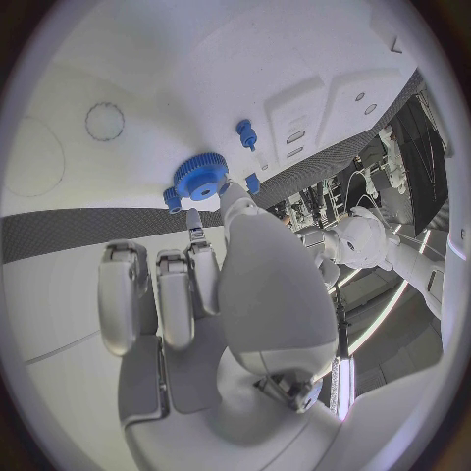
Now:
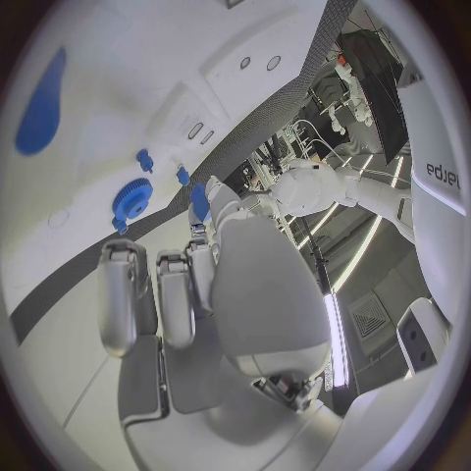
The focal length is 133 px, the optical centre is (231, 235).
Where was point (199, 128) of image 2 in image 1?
[300, 136]
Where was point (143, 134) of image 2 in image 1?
[265, 99]
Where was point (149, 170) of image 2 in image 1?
[251, 146]
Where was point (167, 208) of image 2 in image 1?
[212, 215]
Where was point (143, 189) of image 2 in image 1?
[218, 170]
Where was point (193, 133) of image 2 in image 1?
[292, 139]
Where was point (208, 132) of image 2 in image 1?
[299, 147]
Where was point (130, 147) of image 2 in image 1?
[246, 101]
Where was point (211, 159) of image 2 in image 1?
[274, 181]
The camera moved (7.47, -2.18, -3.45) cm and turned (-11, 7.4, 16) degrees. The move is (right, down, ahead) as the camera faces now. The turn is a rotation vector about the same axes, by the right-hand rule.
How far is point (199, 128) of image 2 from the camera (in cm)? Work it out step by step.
Match in image 1: (300, 136)
Lens distortion: too large to triangulate
Depth by eye ~ 15.0 cm
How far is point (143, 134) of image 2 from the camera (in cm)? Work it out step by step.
Match in image 1: (265, 99)
Lens distortion: too large to triangulate
Depth by eye ~ 9.6 cm
